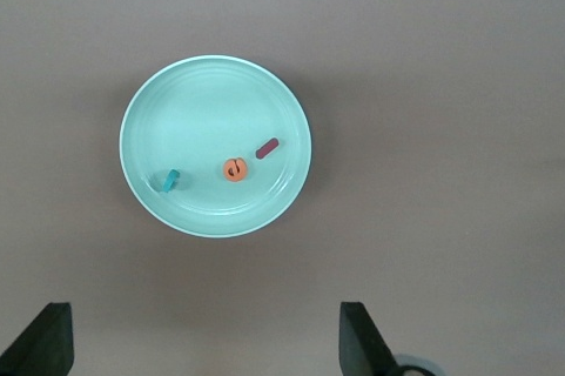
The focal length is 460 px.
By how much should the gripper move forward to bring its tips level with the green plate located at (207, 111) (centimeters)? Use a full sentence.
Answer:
Along the gripper's pointing direction, the green plate located at (207, 111) lies ahead of the fingertips by 32.2 cm.
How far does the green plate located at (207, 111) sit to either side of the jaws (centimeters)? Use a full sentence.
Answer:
The lateral move that lines the hand up with the green plate located at (207, 111) is 2.1 cm to the left.
